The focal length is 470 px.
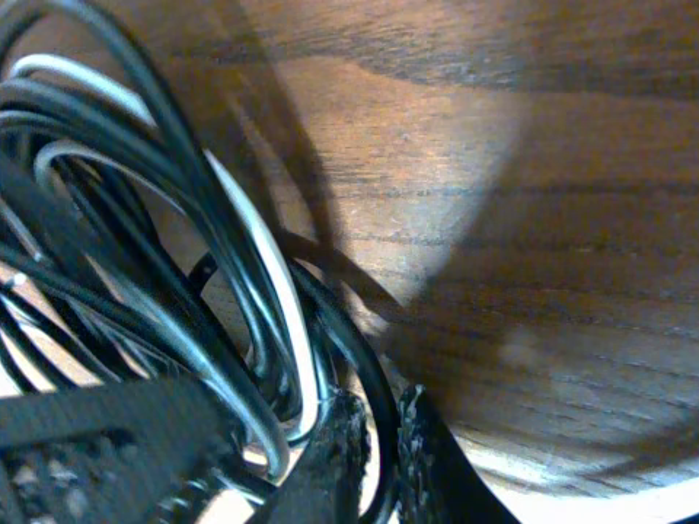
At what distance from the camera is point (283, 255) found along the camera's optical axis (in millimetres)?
91

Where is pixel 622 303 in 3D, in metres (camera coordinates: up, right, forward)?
(-0.005, 0.035, 0.059)

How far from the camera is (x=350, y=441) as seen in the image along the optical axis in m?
0.075

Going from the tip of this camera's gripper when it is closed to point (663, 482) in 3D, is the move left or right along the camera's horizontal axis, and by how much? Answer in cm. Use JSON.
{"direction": "right", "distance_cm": 4.1}

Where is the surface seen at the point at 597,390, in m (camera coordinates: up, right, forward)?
(-0.019, 0.036, 0.066)

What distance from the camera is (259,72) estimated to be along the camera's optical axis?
0.078 metres

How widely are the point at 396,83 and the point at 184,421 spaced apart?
0.224 ft

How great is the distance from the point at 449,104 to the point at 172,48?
5.6cm

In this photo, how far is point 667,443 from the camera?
6.3 cm

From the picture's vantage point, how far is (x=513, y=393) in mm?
76

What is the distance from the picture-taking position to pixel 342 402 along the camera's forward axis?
0.089m

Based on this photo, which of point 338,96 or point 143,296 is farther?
point 143,296

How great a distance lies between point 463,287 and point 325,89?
0.121 ft

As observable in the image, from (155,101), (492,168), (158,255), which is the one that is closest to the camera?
(492,168)

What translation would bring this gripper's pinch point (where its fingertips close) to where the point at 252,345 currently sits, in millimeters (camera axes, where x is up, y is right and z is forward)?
(17, -25, 3)

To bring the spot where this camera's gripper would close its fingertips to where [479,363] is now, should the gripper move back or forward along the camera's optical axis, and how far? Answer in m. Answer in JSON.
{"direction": "back", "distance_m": 0.017}

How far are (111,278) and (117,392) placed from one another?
2.4 centimetres

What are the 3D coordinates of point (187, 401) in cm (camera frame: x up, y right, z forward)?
(-2.6, -3.0, 9.0)

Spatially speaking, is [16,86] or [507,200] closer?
[507,200]

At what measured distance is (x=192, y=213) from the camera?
0.283 ft

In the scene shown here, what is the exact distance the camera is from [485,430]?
0.275 feet

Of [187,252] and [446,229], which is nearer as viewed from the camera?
[446,229]

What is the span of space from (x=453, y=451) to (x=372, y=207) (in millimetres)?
40

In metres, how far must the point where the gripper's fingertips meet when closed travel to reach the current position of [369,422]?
0.004

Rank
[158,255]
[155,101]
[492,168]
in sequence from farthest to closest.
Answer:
[158,255] > [155,101] > [492,168]

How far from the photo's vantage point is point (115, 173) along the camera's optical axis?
105mm

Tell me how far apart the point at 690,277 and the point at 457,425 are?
0.050 m
